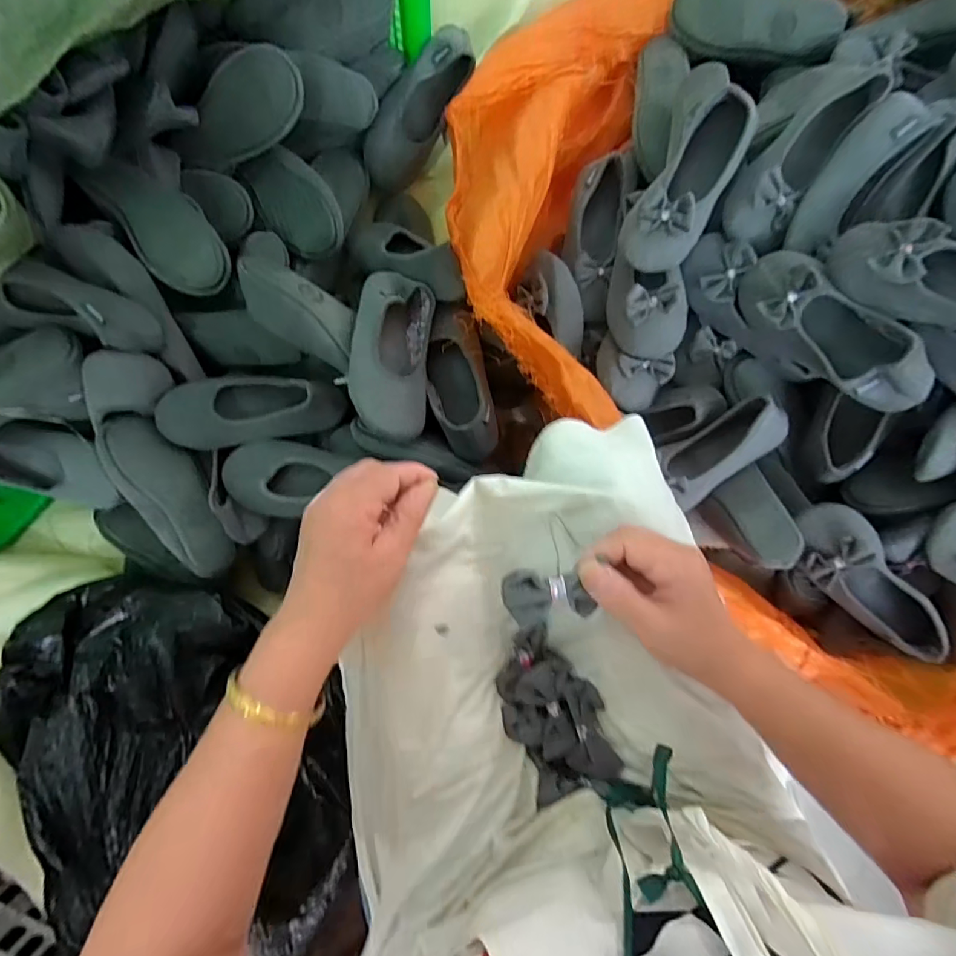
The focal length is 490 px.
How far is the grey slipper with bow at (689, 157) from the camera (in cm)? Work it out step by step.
Opposite edges: (735, 84), (643, 273)
Physical span across the line of sight ≈ 26.9 cm
Apparent span = √((735 − 643)² + (273 − 84)²) = 210 px
Depth = focal length × physical span ÷ apparent span = 490 × 26.9 ÷ 210 = 62.8 cm
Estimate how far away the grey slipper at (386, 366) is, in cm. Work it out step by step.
Opposite edges: (397, 273), (383, 438)
Physical span across the line of sight ≈ 21.5 cm
Apparent span = √((397 − 383)² + (438 − 273)²) = 166 px
Depth = focal length × physical span ÷ apparent span = 490 × 21.5 ÷ 166 = 63.5 cm
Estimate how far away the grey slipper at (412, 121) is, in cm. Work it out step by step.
Opposite edges: (457, 28), (376, 189)
Physical span across the line of sight ≈ 28.1 cm
Apparent span = √((457 − 376)² + (189 − 28)²) = 180 px
Depth = focal length × physical span ÷ apparent span = 490 × 28.1 ÷ 180 = 76.5 cm
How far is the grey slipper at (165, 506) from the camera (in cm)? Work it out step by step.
Opposite edges: (105, 420), (229, 567)
Physical span across the line of sight ≈ 25.8 cm
Apparent span = √((229 − 105)² + (567 − 420)²) = 192 px
Depth = focal length × physical span ÷ apparent span = 490 × 25.8 ÷ 192 = 65.8 cm
